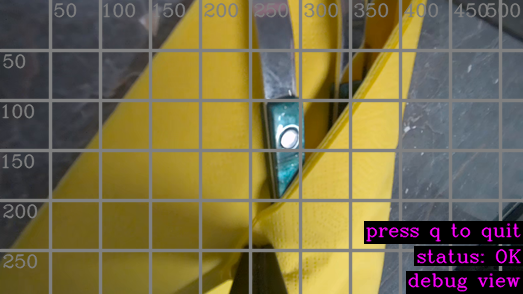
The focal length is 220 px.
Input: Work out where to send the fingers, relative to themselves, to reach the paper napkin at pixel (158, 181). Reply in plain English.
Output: Head 2.9 centimetres to the left, 4.5 centimetres up and 0.8 centimetres back.
